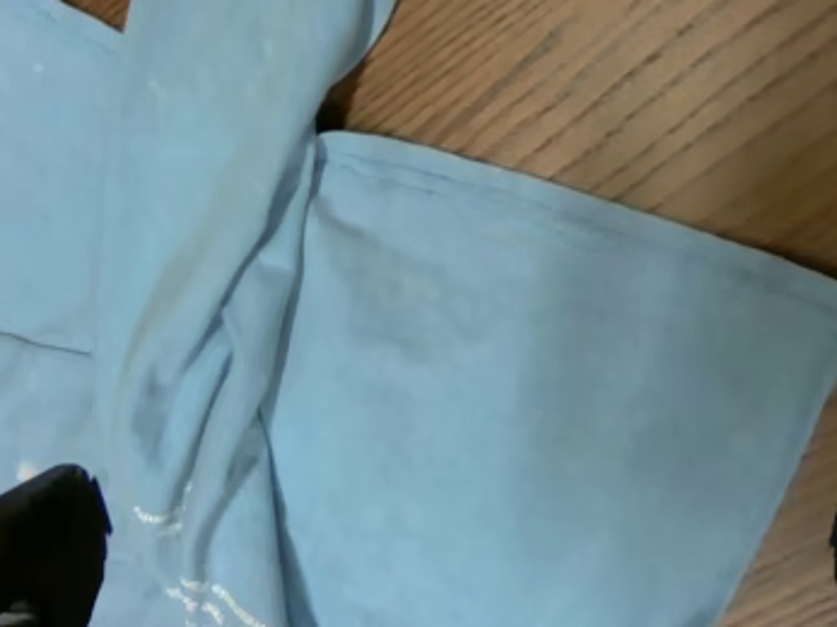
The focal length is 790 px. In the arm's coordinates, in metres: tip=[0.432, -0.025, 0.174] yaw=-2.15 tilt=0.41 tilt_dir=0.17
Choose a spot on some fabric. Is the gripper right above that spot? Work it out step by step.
Fabric: pixel (430, 394)
Where the gripper would land: (620, 259)
Error right in the picture: about -0.069 m
Error up in the picture: about -0.055 m
Picture right, in the arm's axes = (cos(yaw), sin(yaw)) = (cos(-2.15), sin(-2.15)) = (-0.547, -0.837)
Picture up, in the arm's axes = (-sin(yaw), cos(yaw)) = (0.837, -0.547)
Move = error right * picture right + error up * picture up = -0.069 * (-0.547, -0.837) + (-0.055) * (0.837, -0.547) = (-0.008, 0.088) m
Target = tip + move = (0.432, -0.025) + (-0.008, 0.088) = (0.424, 0.063) m
Distance to move = sqrt((-0.008)^2 + 0.088^2) = 0.088 m
Lined up (within 0.02 m)? 0.088 >= 0.02, so no
